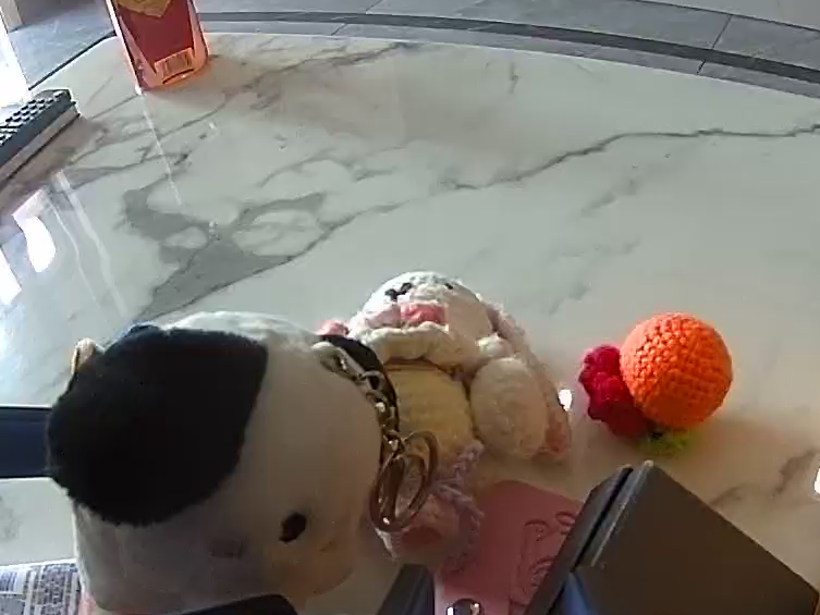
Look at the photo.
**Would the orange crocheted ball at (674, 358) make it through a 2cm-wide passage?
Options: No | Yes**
No

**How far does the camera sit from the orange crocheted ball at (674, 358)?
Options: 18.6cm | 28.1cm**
28.1cm

